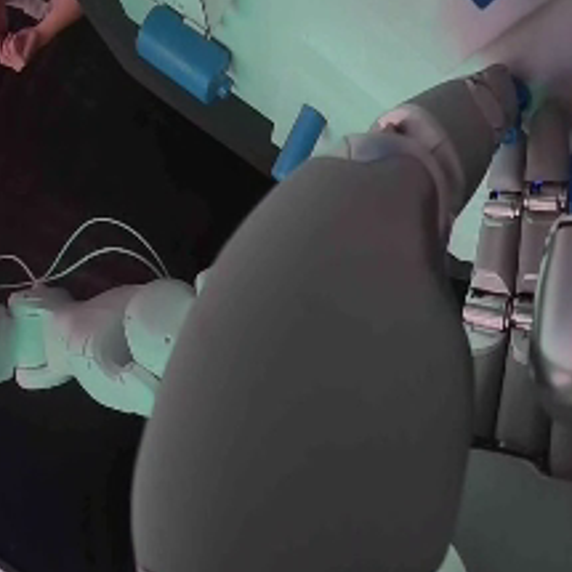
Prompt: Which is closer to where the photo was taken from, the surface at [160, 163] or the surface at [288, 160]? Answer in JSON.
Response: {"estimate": "surface at [288, 160]"}

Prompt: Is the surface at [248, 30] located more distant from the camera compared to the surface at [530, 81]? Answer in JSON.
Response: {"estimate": true}

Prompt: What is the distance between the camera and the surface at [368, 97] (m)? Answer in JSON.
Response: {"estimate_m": 0.166}

